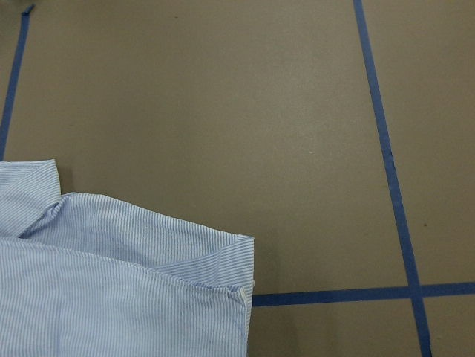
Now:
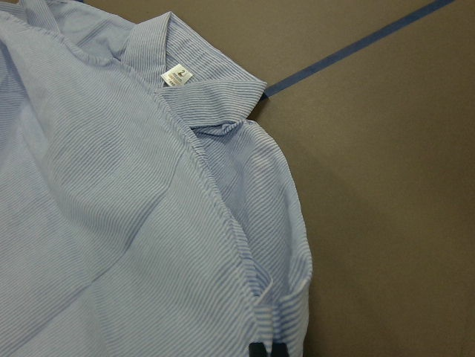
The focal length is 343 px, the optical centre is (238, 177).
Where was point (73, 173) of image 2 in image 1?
out of view
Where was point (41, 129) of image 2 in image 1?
out of view
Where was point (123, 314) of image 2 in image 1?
out of view
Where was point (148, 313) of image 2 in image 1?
out of view
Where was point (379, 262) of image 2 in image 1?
out of view
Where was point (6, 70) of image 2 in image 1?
out of view
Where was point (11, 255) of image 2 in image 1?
out of view
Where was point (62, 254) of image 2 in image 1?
out of view
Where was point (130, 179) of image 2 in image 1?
out of view
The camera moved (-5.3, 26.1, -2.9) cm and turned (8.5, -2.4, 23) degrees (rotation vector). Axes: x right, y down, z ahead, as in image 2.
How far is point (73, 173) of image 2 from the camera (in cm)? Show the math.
Match in image 1: out of view, so can't triangulate
Depth by eye: about 27.3 cm
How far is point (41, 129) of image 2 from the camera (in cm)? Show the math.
Match in image 1: out of view, so can't triangulate
Depth by eye: about 30.8 cm
